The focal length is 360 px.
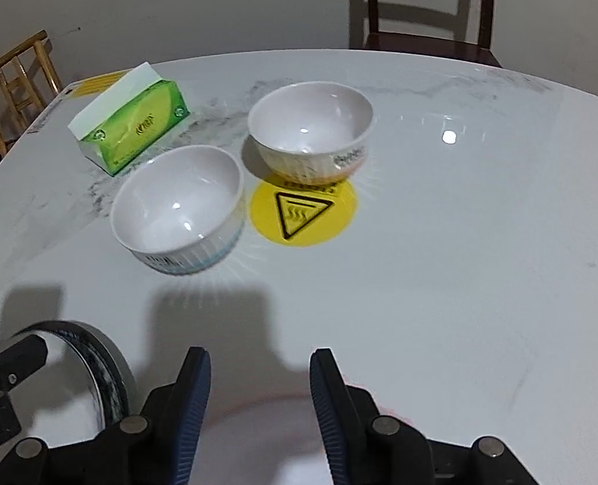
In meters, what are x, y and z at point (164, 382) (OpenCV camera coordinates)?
(-0.100, 0.107, 0.242)

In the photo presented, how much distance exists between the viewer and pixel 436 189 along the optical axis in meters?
0.320

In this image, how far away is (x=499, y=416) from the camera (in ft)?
0.658

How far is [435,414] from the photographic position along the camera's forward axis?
8.26 inches

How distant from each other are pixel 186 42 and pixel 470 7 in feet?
3.051

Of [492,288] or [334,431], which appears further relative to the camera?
[492,288]

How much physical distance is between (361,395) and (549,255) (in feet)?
0.904

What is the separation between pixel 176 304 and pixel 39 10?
1438 millimetres

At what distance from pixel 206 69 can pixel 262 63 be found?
0.311ft

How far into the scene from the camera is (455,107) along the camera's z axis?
1.289 feet

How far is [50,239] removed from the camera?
34.9cm

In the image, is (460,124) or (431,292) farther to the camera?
(460,124)

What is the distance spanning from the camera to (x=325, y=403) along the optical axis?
0.300 feet

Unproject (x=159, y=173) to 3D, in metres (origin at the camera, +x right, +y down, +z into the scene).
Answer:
(-0.125, -0.064, 0.303)

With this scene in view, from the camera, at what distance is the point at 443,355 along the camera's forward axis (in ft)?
0.763

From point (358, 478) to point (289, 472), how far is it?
0.539 feet

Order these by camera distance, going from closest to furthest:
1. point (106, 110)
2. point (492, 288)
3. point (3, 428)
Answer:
point (3, 428) < point (492, 288) < point (106, 110)

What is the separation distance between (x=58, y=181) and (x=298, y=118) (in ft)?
1.117

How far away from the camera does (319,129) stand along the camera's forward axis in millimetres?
362

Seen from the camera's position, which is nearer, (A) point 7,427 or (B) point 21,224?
(A) point 7,427

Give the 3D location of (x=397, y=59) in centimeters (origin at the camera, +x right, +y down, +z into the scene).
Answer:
(15.3, -27.2, 47.0)

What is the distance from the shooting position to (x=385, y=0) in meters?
0.860

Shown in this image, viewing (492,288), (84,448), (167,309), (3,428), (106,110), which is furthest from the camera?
(106,110)
